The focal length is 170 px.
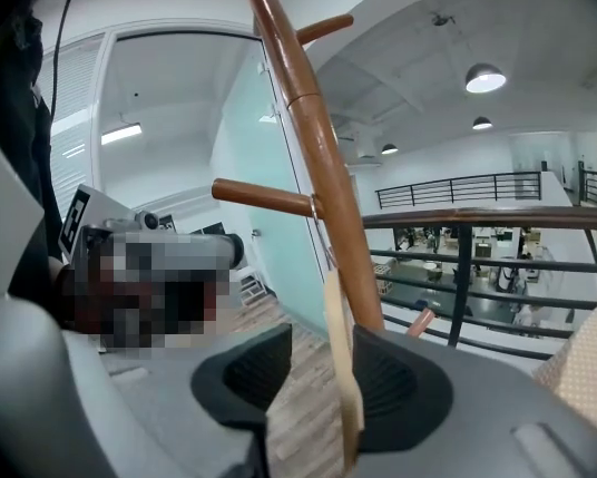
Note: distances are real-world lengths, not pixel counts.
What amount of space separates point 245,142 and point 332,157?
155.5 centimetres

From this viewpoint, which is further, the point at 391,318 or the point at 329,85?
the point at 329,85

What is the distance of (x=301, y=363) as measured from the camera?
121.5 cm

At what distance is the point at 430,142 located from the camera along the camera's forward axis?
178.98 inches

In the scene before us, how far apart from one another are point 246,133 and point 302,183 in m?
0.809

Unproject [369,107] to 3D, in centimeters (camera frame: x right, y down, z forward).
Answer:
(192.4, -380.3, 386.4)

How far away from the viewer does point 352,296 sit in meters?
0.133

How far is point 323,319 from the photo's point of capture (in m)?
1.282

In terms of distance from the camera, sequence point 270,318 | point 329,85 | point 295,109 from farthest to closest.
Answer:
1. point 329,85
2. point 270,318
3. point 295,109

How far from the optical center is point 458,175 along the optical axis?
4.297m

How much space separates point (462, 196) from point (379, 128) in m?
3.964

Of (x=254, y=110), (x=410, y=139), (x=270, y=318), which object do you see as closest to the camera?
(x=254, y=110)

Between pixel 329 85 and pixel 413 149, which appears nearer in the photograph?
pixel 329 85

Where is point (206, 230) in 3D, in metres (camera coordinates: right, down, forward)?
(-1.599, -0.158, 2.794)

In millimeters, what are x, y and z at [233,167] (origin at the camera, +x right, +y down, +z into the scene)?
(-741, -797, 1787)

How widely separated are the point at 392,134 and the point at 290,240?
693.0cm

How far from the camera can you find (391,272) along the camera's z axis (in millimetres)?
6233

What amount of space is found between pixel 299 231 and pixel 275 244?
43.2 centimetres

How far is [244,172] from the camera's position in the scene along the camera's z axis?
1.567 metres

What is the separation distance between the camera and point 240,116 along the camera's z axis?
1.305 meters

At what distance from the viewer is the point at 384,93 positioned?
317.7cm

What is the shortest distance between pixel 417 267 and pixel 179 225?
8.215 m

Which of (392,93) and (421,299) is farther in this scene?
(421,299)
